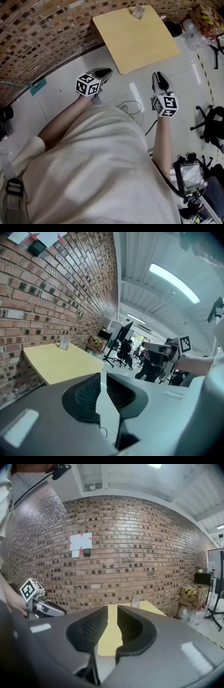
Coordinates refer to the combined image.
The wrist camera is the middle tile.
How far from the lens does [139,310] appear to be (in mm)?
3047

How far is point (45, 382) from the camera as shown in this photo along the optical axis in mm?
237

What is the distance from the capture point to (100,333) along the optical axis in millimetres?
2164

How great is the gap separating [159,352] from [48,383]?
553 millimetres

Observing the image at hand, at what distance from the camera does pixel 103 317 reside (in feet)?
6.092

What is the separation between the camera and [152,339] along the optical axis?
4075 mm

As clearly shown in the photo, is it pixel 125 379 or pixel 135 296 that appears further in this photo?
pixel 135 296

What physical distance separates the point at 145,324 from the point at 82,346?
12.759ft

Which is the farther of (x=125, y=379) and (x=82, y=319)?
(x=82, y=319)

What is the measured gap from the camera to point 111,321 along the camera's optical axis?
330.3 cm

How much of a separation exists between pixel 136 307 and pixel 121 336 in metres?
2.003

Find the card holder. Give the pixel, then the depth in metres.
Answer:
(64, 342), 0.593 metres

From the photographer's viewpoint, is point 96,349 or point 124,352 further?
point 124,352

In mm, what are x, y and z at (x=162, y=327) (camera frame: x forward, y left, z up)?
(3458, -2988, 935)

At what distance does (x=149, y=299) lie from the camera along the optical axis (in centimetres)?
213.6

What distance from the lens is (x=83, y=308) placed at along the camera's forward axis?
0.808 meters

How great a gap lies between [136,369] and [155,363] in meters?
3.426

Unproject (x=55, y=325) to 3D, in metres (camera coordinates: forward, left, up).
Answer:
(0.504, 0.562, 0.183)
